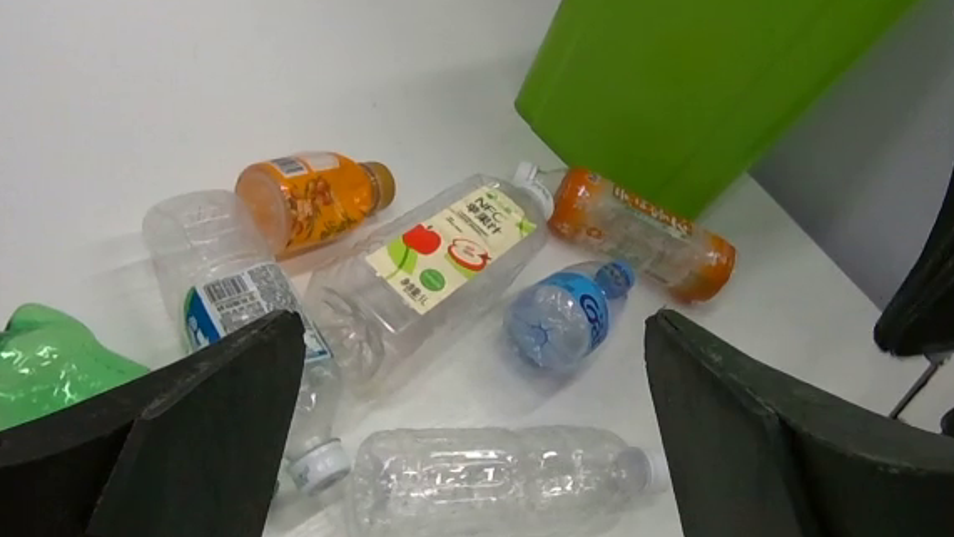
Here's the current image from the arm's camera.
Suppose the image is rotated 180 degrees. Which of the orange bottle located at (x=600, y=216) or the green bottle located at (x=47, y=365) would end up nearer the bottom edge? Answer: the orange bottle
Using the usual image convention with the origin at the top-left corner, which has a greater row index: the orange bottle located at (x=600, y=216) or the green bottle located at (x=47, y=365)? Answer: the green bottle
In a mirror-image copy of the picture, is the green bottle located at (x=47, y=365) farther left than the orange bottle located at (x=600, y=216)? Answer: no
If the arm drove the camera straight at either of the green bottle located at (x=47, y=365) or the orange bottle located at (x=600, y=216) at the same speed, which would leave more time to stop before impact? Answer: the orange bottle
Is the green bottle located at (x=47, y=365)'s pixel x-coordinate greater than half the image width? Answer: no
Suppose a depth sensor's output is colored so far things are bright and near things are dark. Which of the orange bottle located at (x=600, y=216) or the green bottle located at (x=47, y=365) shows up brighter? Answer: the orange bottle
